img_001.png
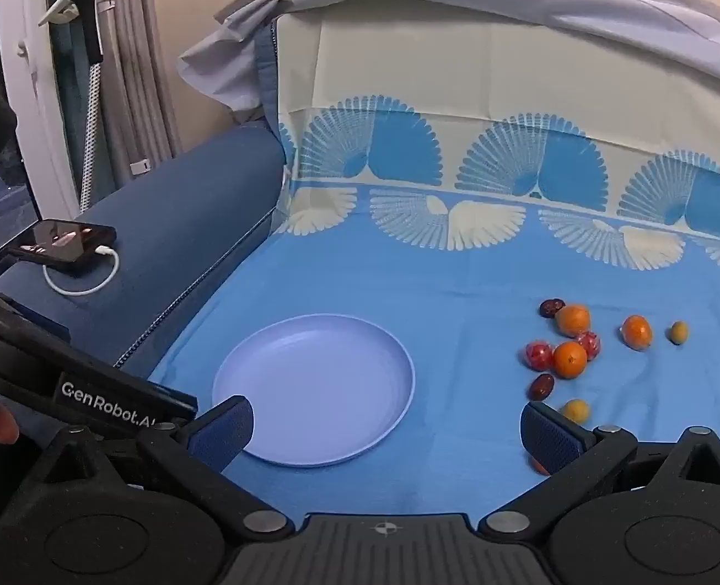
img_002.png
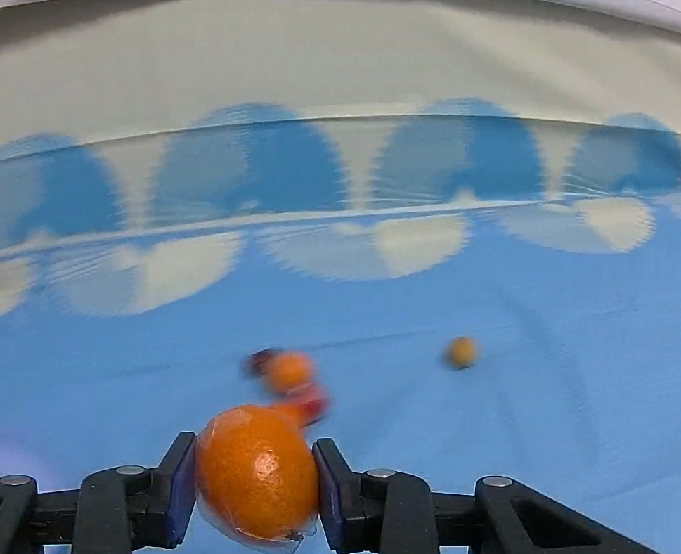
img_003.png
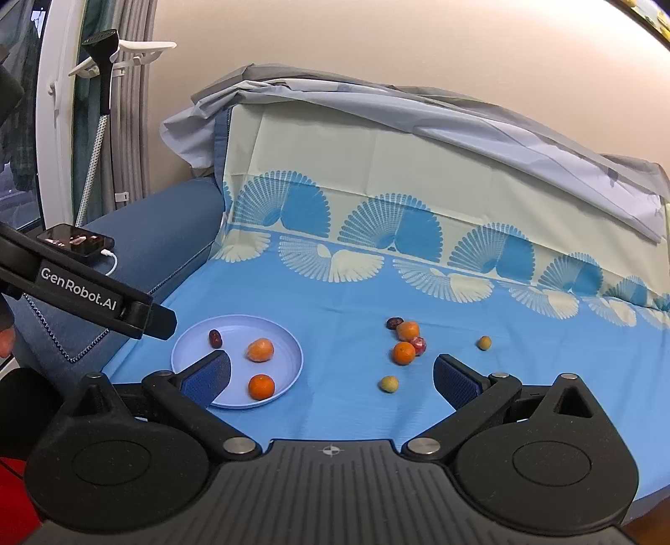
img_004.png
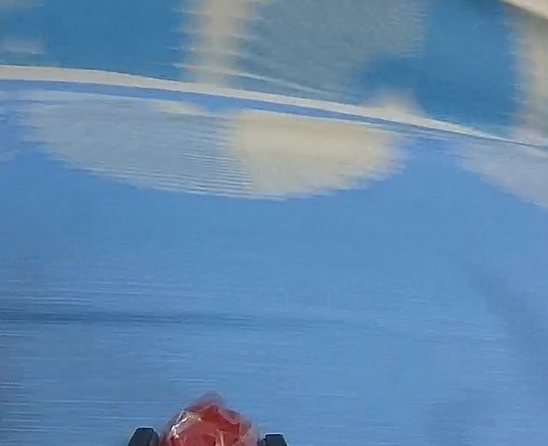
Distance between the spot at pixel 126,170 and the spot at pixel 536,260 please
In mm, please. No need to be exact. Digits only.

237

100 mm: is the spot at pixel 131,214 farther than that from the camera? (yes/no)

yes

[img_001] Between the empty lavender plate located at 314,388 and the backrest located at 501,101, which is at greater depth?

backrest

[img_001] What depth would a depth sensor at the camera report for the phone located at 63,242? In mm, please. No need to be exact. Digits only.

375

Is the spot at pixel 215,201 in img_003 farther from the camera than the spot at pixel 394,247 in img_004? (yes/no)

yes

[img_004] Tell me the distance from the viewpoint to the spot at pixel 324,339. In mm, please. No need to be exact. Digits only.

213

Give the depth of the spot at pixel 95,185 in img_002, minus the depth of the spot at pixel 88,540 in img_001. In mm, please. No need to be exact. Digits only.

607

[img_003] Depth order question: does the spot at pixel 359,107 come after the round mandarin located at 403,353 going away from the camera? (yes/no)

yes

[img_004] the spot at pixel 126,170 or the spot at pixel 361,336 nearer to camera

spot at pixel 361,336

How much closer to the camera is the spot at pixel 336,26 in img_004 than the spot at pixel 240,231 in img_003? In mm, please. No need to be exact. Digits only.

369

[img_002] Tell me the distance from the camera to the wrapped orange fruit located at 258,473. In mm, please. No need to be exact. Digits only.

116

